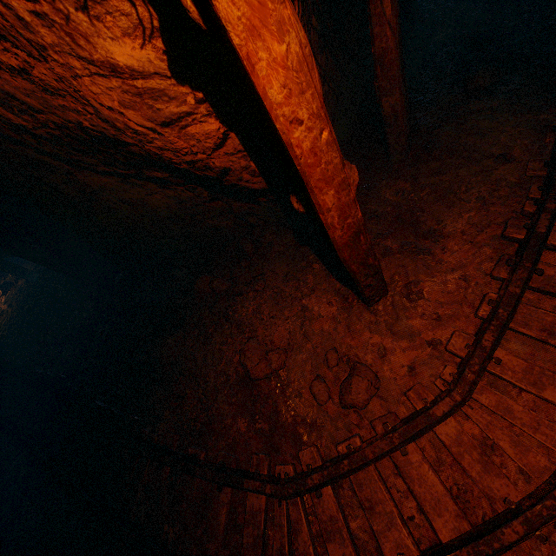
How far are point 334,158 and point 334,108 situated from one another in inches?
111

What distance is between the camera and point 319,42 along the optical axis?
308 cm

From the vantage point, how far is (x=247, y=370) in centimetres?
295

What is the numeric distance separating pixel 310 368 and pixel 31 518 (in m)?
4.28

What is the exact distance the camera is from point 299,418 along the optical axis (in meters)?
2.72

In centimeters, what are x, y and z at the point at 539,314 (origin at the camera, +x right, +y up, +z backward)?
(206, -28, -219)

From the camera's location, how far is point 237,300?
11.6 feet

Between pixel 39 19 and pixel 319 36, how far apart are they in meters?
2.66

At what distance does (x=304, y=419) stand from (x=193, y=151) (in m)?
2.65

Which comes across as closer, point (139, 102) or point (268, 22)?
point (268, 22)

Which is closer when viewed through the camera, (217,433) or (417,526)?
(417,526)

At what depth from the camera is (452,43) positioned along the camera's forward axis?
3943 millimetres

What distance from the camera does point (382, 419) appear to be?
92.7 inches

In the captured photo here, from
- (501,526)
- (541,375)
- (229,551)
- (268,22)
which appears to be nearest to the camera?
(268,22)

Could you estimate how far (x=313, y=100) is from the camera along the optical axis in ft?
3.61

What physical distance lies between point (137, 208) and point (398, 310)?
344cm

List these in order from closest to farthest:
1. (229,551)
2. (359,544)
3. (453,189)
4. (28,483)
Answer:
1. (359,544)
2. (229,551)
3. (453,189)
4. (28,483)

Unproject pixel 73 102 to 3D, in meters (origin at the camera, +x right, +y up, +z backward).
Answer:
(-1.51, 1.29, -2.05)

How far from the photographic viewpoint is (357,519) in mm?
2271

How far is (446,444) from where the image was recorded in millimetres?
2107

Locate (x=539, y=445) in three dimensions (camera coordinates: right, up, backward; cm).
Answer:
(180, -115, -191)

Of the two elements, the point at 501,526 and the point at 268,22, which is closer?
the point at 268,22

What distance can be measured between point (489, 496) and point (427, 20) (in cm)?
588
